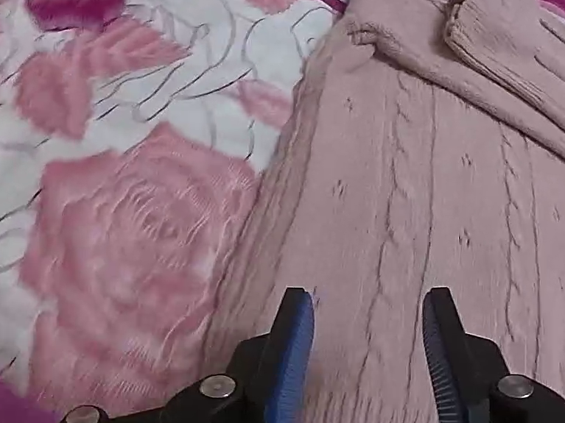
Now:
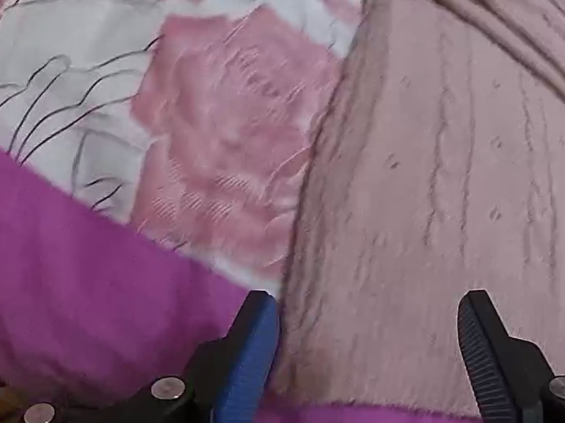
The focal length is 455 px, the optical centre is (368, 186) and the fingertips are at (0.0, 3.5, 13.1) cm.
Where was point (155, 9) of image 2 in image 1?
[37, 155]
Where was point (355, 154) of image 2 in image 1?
[261, 299]
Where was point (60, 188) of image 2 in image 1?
out of view
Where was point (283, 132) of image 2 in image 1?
[182, 281]
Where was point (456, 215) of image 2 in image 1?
[401, 349]
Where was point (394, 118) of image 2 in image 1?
[319, 241]
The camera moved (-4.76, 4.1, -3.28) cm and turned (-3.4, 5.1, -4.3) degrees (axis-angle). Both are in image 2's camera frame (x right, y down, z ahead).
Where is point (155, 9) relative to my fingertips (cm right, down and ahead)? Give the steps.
Same point in image 1: (37, 155)
Lens distortion: too large to triangulate
Estimated depth ~ 15.7 cm
Right of the camera ~ -8.5 cm
Down from the camera ~ -7.0 cm
From the fingertips = (right, down, depth) - fingertips = (-8.5, -7.0, 15.7) - (0.0, 3.5, 13.1) = (-8.5, -10.5, 2.6) cm
Between the fingers? no
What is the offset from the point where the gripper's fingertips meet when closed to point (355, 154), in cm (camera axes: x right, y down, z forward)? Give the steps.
Same point in image 1: (261, 299)
Lens distortion: small
Corrected for the turn = (261, 299) rotated by (3.4, -5.1, 4.3) degrees = (212, 263)
Shift in x = 212 - 355 = -143 px
Pixels from centre = 212 - 368 = -156 px
Depth = (focal length * move right - pixels from centre * move ahead) / shift = (455 * (-4.76) - (-156) * (-3.28)) / (-143) = (-2165.8 - 511.68) / (-143) = -2677.48 / (-143) = 18.7 cm
Right of the camera = (x - centre x) * depth / focal length = (355 - 368) * 18.7 / 455 = -0.5 cm
Down from the camera = (y - centre y) * depth / focal length = (154 - 186) * 18.7 / 455 = -1.3 cm
From the fingertips = (right, down, depth) - fingertips = (-0.5, -1.3, 18.7) - (0.0, 3.5, 13.1) = (-0.5, -4.8, 5.6) cm
Between the fingers? no
